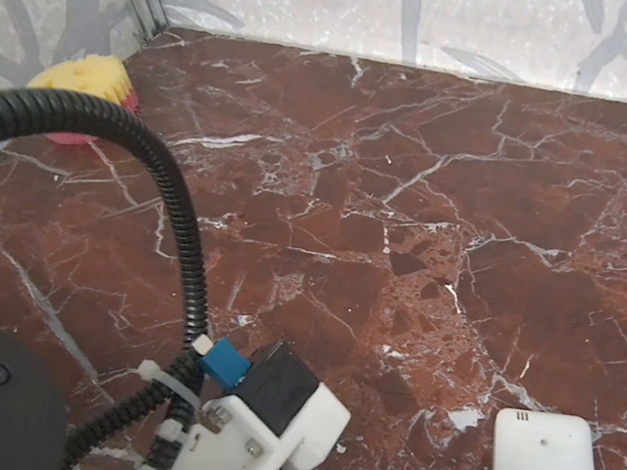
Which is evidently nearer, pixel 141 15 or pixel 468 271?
pixel 468 271

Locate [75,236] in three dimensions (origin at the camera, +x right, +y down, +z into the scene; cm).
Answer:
(-20.1, 0.5, 48.6)

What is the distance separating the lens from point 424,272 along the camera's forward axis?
1.255ft

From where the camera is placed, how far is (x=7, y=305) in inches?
17.28

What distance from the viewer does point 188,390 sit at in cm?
19.7

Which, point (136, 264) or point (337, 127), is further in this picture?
point (337, 127)

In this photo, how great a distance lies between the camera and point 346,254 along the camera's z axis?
0.411 m

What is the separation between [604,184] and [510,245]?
0.361ft

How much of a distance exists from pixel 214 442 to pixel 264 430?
0.067 feet

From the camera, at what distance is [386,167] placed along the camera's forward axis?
0.479 metres

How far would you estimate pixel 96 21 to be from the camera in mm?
768

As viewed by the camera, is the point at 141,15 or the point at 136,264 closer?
the point at 136,264

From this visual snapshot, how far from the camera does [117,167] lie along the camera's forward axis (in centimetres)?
55.0

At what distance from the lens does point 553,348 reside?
0.316 m

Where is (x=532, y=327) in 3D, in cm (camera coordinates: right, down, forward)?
(15.1, 6.0, 32.9)

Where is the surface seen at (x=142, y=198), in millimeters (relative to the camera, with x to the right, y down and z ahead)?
(-151, -26, 508)

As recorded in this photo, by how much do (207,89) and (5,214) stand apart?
0.782 ft

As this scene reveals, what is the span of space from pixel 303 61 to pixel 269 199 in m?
0.237

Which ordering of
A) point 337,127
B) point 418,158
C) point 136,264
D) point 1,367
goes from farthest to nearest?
1. point 337,127
2. point 418,158
3. point 136,264
4. point 1,367

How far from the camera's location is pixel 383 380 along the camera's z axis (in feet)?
1.066

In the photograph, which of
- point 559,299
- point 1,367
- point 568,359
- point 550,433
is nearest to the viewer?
point 1,367

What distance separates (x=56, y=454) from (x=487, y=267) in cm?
32.2

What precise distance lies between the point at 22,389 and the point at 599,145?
0.476 meters
